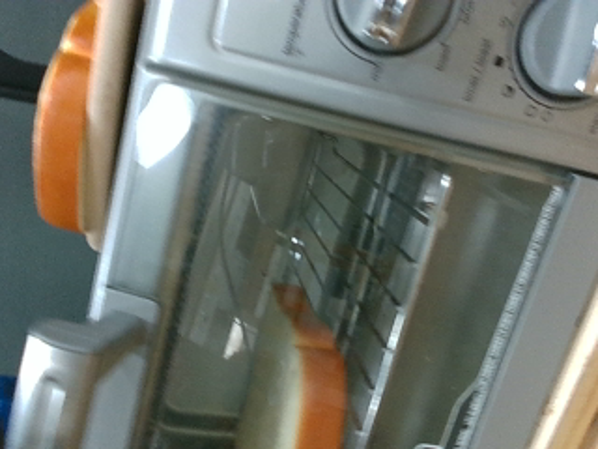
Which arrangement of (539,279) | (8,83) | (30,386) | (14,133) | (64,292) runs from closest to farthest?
(30,386) → (539,279) → (8,83) → (14,133) → (64,292)

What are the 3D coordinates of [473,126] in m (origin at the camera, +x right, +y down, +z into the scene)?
(0.055, -0.032, 0.190)

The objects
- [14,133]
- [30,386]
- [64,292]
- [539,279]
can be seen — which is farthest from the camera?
[64,292]

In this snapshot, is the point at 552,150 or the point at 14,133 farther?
the point at 14,133

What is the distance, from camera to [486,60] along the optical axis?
0.606 feet

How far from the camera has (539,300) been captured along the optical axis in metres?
0.22

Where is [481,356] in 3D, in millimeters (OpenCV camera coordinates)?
(68, 53, 228)

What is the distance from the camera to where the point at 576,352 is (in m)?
0.22

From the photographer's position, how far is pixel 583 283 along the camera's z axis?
0.21 m

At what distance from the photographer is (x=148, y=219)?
0.20 m

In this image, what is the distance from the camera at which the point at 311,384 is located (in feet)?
0.81

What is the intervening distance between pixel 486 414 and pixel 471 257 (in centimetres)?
6.4

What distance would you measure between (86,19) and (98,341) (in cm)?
16.4

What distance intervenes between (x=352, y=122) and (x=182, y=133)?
0.06 meters

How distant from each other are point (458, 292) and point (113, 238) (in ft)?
0.44

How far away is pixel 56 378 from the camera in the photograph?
0.550ft

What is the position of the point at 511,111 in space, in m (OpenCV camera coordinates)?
(0.067, -0.037, 0.189)

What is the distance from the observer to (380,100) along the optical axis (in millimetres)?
187

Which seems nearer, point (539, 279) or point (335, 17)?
point (335, 17)

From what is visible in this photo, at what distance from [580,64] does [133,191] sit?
15.1cm

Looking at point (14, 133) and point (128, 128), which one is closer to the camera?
point (128, 128)

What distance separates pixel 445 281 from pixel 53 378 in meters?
0.14

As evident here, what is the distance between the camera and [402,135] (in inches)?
7.59
